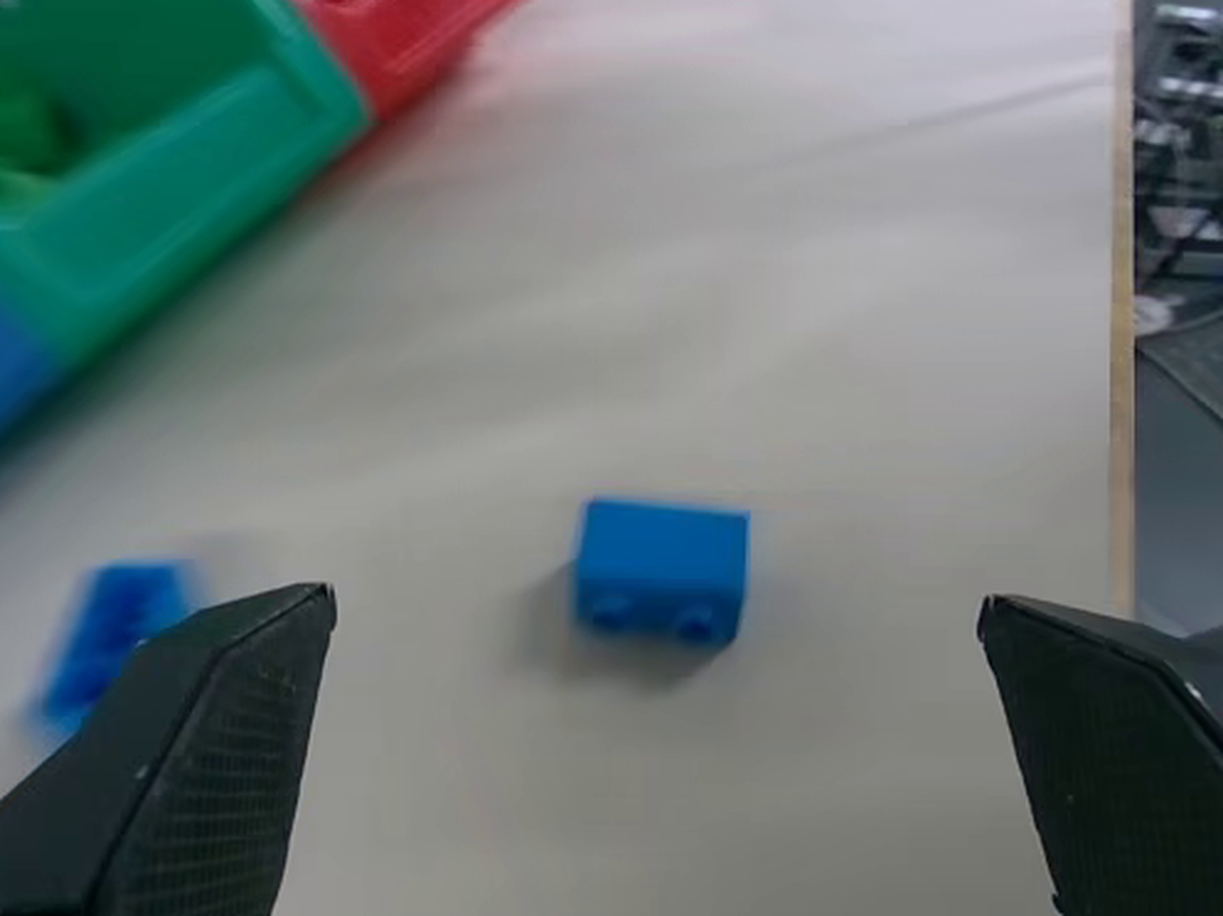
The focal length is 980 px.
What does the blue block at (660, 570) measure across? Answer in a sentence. Measured across, the blue block at (660, 570) comes to 31 mm.
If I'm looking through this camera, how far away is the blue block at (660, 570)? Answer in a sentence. Relative to the camera, the blue block at (660, 570) sits at a depth of 175 mm.
